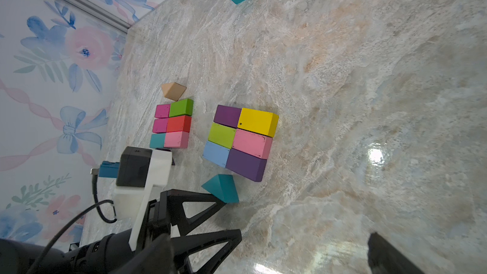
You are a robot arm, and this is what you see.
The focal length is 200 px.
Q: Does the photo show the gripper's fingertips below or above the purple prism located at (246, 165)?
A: The gripper's fingertips appear below the purple prism located at (246, 165) in the photo.
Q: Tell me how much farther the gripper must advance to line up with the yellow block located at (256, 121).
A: Estimated 202 millimetres.
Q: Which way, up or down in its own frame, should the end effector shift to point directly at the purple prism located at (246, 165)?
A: Move down.
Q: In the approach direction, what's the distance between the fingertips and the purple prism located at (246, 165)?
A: About 171 millimetres.
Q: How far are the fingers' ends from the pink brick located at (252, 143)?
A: Estimated at 196 millimetres.
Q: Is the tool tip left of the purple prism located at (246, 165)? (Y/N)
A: N.
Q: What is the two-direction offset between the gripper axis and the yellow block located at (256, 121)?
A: Move 26 millimetres left and 32 millimetres down.
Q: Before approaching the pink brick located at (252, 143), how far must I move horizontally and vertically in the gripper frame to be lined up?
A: Move 31 millimetres left and 57 millimetres down.
